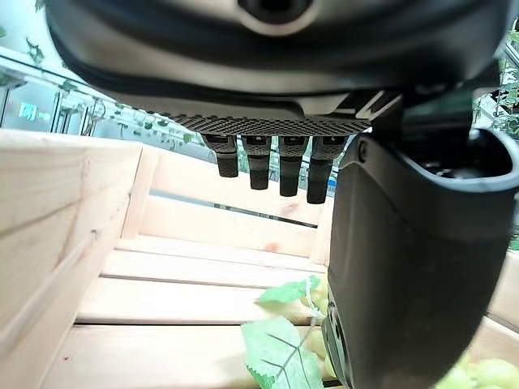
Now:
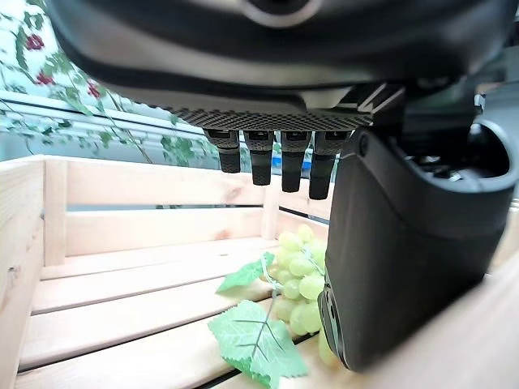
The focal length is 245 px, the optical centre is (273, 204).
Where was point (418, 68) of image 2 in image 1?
on the gripper
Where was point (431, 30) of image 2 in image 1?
on the gripper
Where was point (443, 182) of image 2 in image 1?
on the gripper
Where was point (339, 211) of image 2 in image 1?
on the gripper
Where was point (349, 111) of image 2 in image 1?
on the gripper
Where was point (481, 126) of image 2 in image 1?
on the gripper
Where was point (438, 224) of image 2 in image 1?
on the gripper
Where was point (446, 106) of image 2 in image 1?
on the gripper
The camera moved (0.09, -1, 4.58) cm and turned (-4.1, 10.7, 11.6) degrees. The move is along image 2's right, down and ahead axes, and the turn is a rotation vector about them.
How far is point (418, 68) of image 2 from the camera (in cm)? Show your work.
Same point in image 1: it moves with the camera, so can't triangulate
Depth by eye ≈ 4.6 cm
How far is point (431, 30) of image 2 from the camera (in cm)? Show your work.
Same point in image 1: it moves with the camera, so can't triangulate
Depth by eye ≈ 4.0 cm
